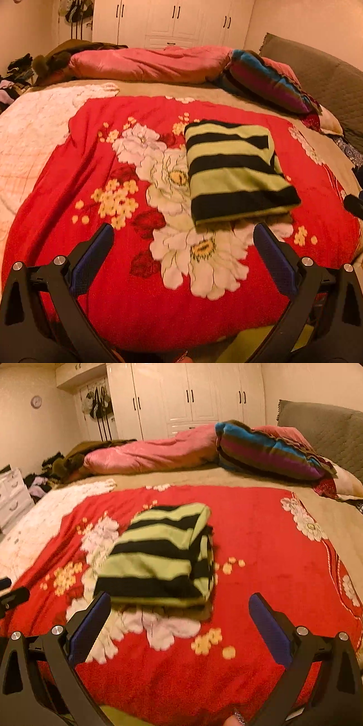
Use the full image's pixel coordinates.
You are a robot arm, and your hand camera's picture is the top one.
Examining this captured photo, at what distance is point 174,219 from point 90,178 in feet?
0.594

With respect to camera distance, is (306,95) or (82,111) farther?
(306,95)

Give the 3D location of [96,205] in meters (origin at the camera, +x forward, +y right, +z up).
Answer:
(0.265, -0.143, -0.041)

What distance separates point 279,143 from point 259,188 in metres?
0.328

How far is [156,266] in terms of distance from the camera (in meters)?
0.220

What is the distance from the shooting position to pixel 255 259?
0.235m

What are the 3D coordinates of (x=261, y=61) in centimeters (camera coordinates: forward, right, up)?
(60.0, 37.5, 55.9)

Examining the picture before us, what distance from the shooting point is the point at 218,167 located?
28.8 centimetres

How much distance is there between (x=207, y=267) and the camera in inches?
8.86

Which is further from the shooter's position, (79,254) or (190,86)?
(190,86)

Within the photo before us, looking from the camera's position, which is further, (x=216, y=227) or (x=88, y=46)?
(x=88, y=46)

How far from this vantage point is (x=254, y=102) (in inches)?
30.67

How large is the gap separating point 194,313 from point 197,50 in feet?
3.424

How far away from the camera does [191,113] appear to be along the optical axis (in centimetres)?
52.9

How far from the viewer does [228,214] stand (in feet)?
0.840

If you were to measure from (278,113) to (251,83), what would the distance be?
0.727ft

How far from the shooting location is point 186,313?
177 mm
